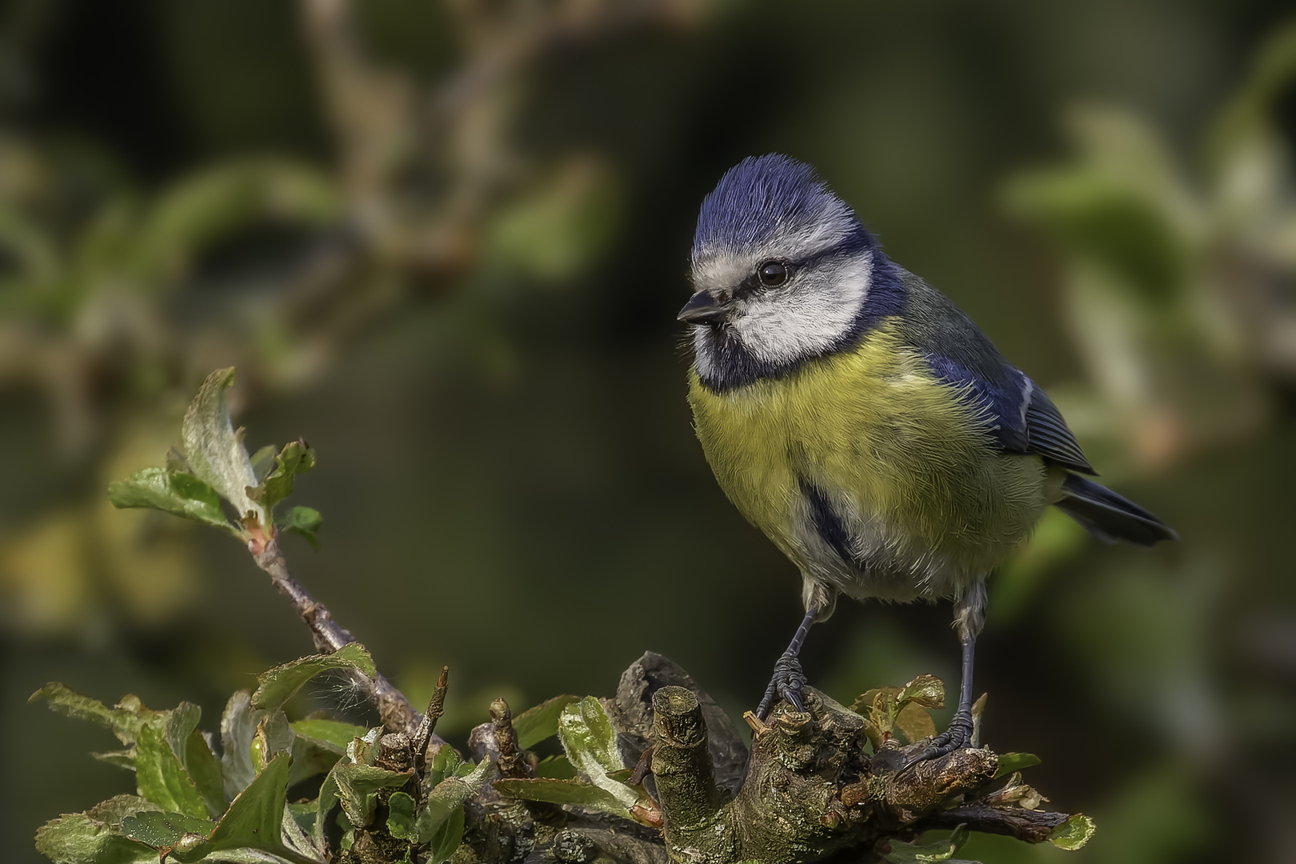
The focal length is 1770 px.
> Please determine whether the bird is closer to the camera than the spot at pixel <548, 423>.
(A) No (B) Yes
(B) Yes
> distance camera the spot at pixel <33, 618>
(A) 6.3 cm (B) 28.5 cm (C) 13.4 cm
(B) 28.5 cm
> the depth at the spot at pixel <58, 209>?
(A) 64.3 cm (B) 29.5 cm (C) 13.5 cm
(B) 29.5 cm
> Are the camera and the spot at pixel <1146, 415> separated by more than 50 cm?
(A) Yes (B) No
(B) No
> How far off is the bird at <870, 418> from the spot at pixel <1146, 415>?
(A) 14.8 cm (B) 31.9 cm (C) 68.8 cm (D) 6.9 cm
(D) 6.9 cm
